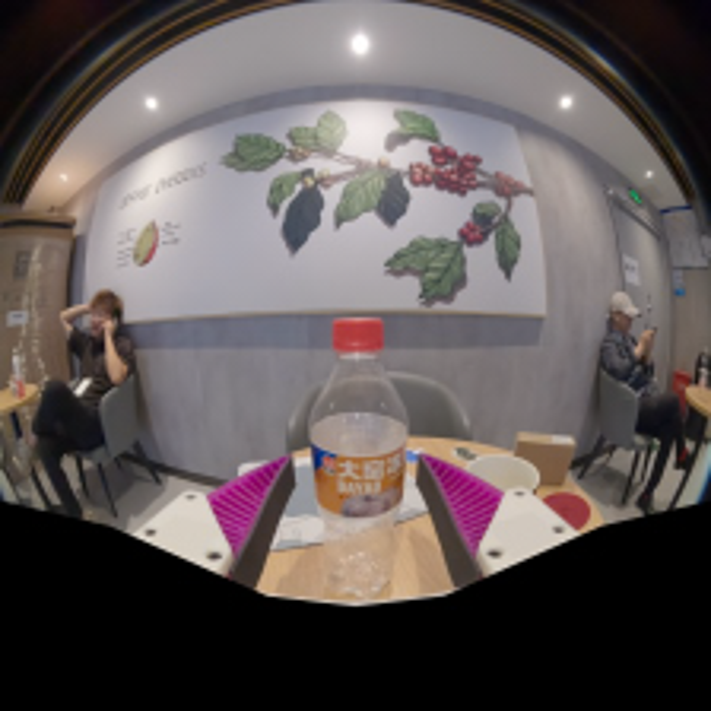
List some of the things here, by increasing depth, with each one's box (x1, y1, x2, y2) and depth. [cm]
red round lid: [333, 317, 384, 352]; 15.6 cm
white bowl: [467, 454, 540, 492]; 26.7 cm
white paper sheet: [238, 457, 429, 549]; 28.9 cm
brown cardboard box: [514, 432, 575, 486]; 32.0 cm
gray chair: [286, 371, 473, 451]; 107.5 cm
botanical wall picture: [222, 108, 533, 305]; 109.0 cm
botanical wall picture: [133, 222, 159, 267]; 114.0 cm

